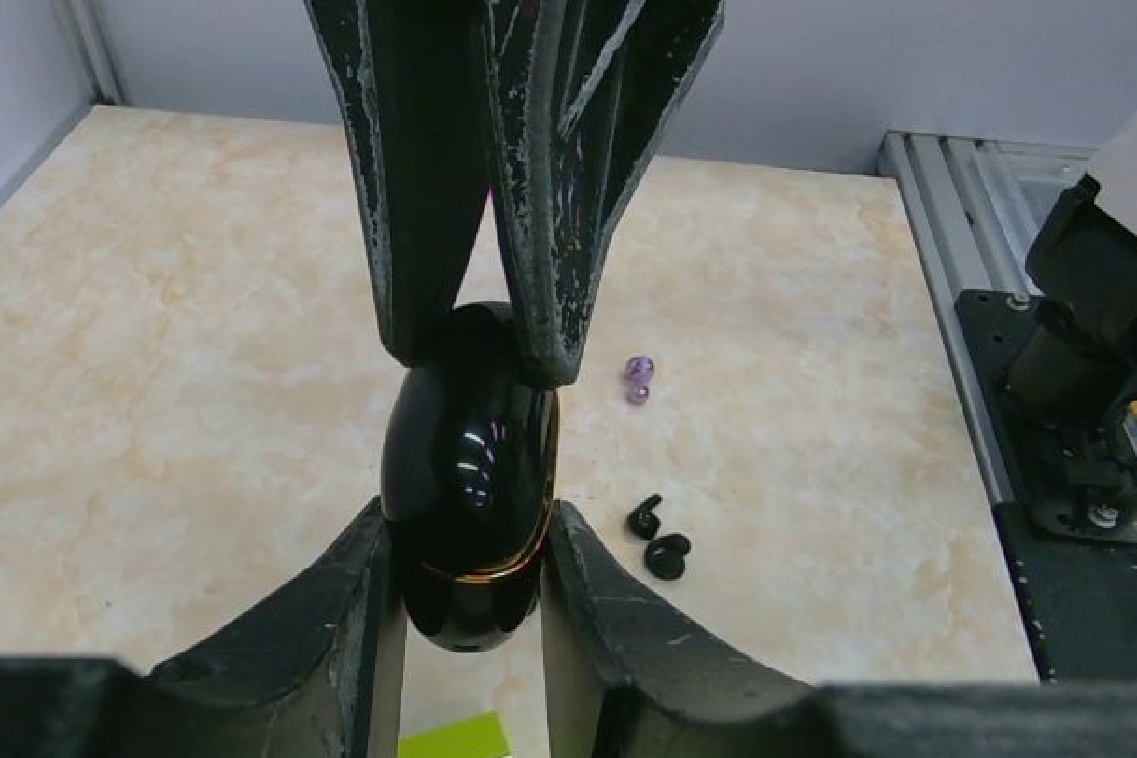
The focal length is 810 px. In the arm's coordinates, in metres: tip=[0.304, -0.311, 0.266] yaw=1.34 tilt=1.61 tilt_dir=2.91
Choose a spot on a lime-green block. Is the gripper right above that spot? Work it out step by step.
Lime-green block: pixel (460, 745)
Where the gripper would land: (470, 522)
Error right in the picture ≈ -0.015 m
Error up in the picture ≈ 0.039 m (as if seen from straight overhead; perspective puts the point's pixel below the landing spot)
Picture right, in the arm's axes = (cos(yaw), sin(yaw)) = (cos(1.34), sin(1.34)) = (0.229, 0.973)
Picture up, in the arm's axes = (-sin(yaw), cos(yaw)) = (-0.973, 0.229)
Move = error right × picture right + error up × picture up = -0.015 × (0.229, 0.973) + 0.039 × (-0.973, 0.229) = (-0.041, -0.006) m
Goal = tip + move = (0.304, -0.311) + (-0.041, -0.006) = (0.263, -0.317) m
Distance to move = √((-0.041)² + (-0.006)²) = 0.041 m
Lined up (within 0.02 m)? 0.041 ≥ 0.02, so no
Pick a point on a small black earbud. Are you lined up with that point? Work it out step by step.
Small black earbud: pixel (641, 519)
Where the gripper would land: (470, 522)
Error right in the picture ≈ 0.079 m
Error up in the picture ≈ 0.167 m
Picture right, in the arm's axes = (cos(yaw), sin(yaw)) = (cos(1.34), sin(1.34)) = (0.229, 0.973)
Picture up, in the arm's axes = (-sin(yaw), cos(yaw)) = (-0.973, 0.229)
Move = error right × picture right + error up × picture up = 0.079 × (0.229, 0.973) + 0.167 × (-0.973, 0.229) = (-0.144, 0.115) m
Goal = tip + move = (0.304, -0.311) + (-0.144, 0.115) = (0.160, -0.196) m
Distance to move = √((-0.144)² + 0.115²) = 0.184 m
Lined up (within 0.02 m)? 0.184 ≥ 0.02, so no
